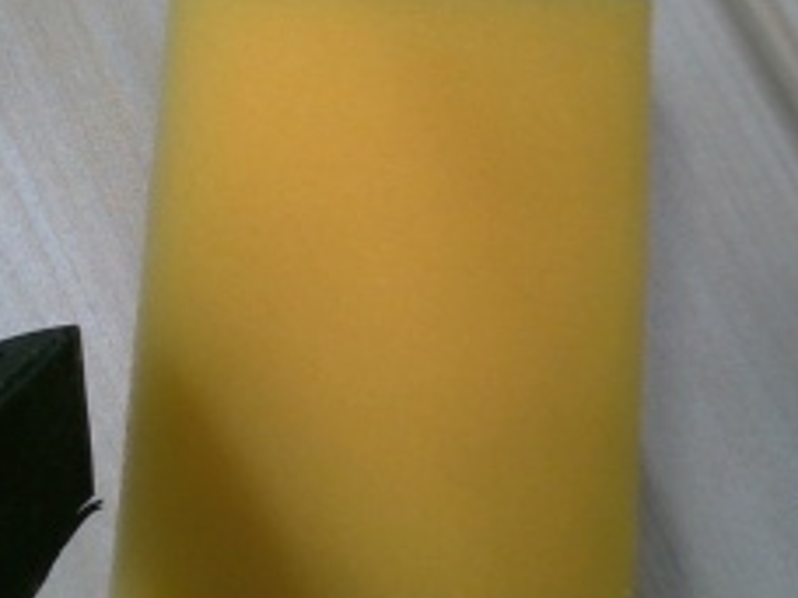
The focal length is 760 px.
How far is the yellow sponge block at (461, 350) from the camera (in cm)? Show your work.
Actual size ≈ 6.8 cm
Edges: (138, 340), (638, 357)
Size in the image = sqrt((638 - 138)^2 + (357 - 340)^2) = 500 px
Distance = focal length * actual size / size in the image = 760 * 6.8 / 500 = 10.3 cm
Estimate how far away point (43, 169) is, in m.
0.139
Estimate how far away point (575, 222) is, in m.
0.104
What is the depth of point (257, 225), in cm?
10.4
